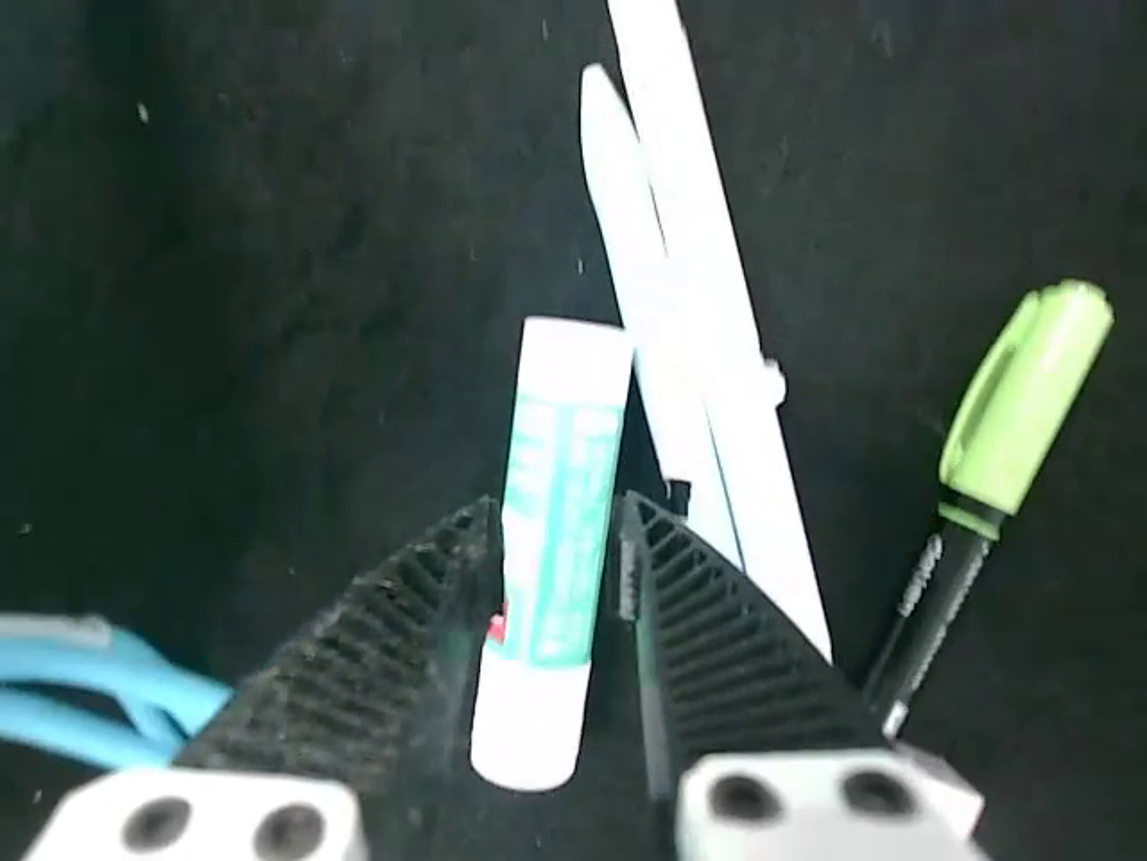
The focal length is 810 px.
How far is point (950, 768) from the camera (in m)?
0.163
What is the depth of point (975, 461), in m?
0.150
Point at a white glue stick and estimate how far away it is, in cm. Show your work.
Location: (563, 469)
Edges: (520, 790), (580, 322)
Apparent size = √((580 − 520)² + (790 − 322)²) = 472 px
Physical size ≈ 7.8 cm
Distance = focal length × physical size ÷ apparent size = 810 × 7.8 ÷ 472 = 13.4 cm
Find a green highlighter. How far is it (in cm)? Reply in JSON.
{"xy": [1020, 404], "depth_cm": 14.7}
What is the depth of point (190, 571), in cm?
16.3
